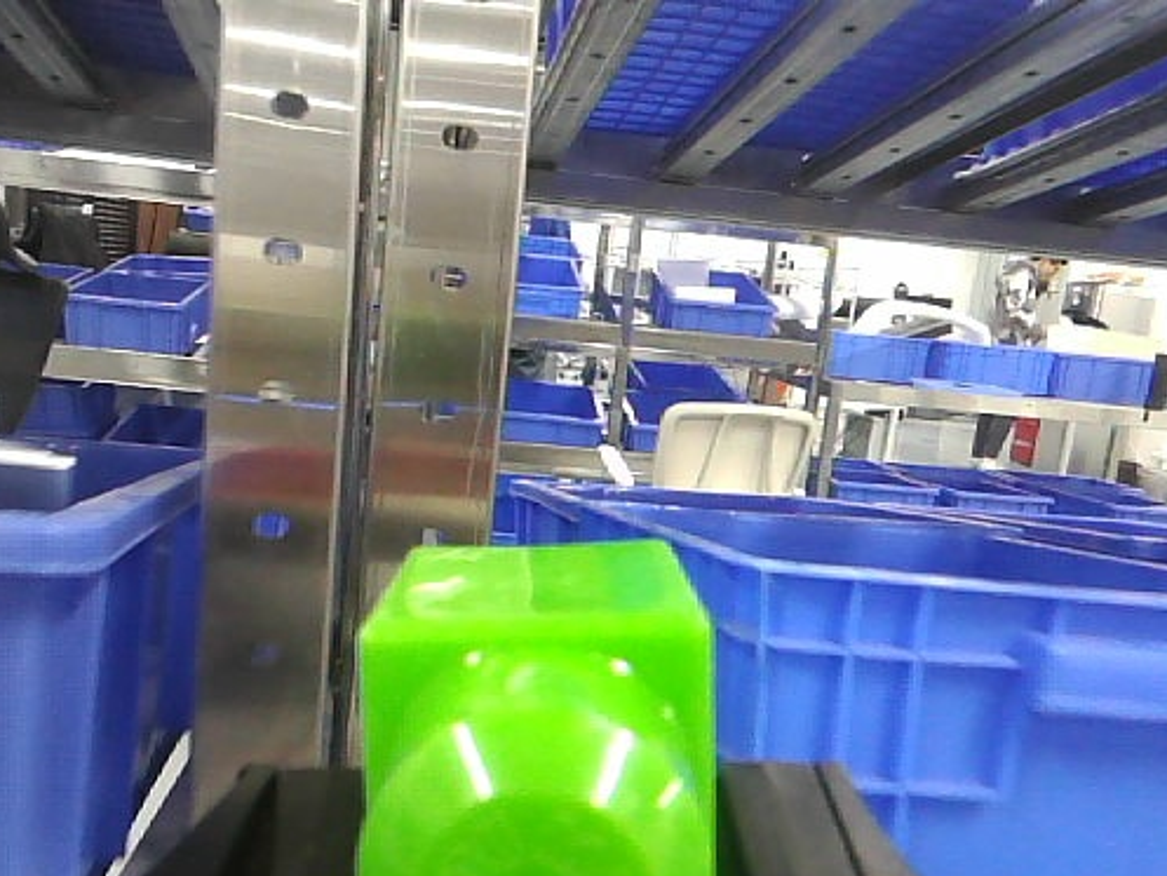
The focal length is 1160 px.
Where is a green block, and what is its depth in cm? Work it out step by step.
Pixel: (531, 679)
Edge pixels: (360, 833), (714, 833)
Apparent size = 714 − 360 = 354 px
Real size ≈ 2.7 cm
Distance from the camera = focal length × real size / apparent size = 1160 × 2.7 / 354 = 8.8 cm
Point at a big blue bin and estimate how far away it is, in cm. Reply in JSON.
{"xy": [1020, 705], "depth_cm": 42.3}
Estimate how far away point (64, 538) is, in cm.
31.8
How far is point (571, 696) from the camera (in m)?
0.089
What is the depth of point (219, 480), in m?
0.404
